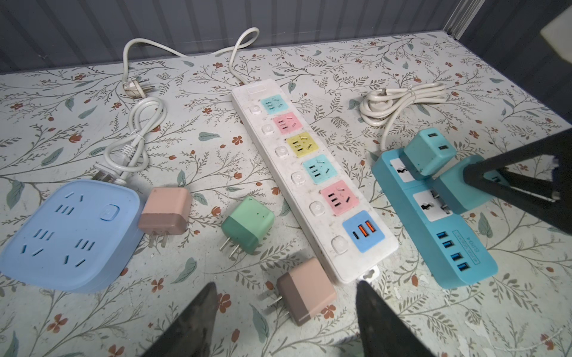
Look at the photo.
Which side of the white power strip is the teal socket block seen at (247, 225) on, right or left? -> Left.
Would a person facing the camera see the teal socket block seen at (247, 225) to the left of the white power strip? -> No.
